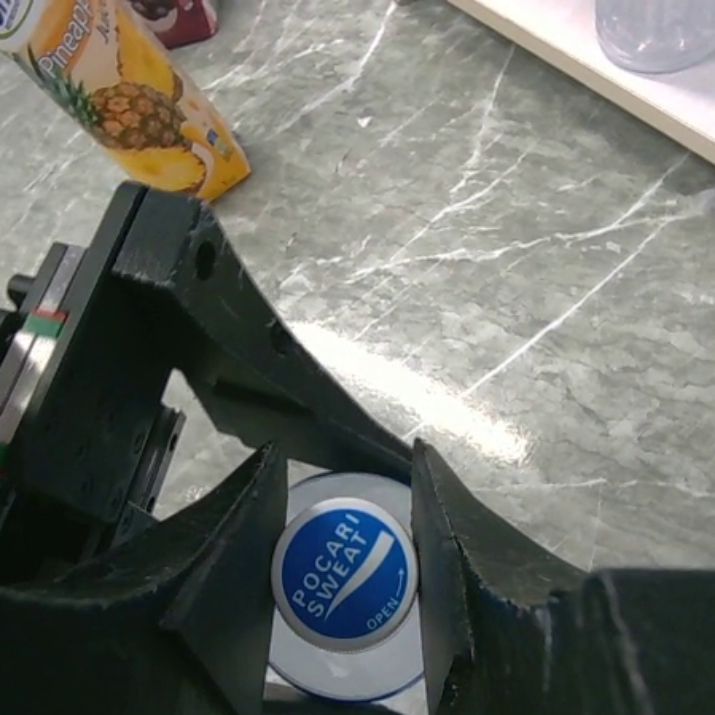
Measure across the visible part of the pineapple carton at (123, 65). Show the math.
Real size: about 7.1 cm
Endpoints: (74, 119), (154, 33)
Size in the image = sqrt((154 - 74)^2 + (119 - 33)^2) = 117 px
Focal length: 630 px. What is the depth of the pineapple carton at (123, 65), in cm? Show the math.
Depth = focal length * real size / size in the image = 630 * 7.1 / 117 = 38.2 cm
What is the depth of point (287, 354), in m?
0.152
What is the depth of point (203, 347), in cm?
13.7
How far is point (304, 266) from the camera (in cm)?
42.8
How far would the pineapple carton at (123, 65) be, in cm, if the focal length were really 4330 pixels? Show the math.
Depth = focal length * real size / size in the image = 4330 * 7.1 / 117 = 262.8 cm
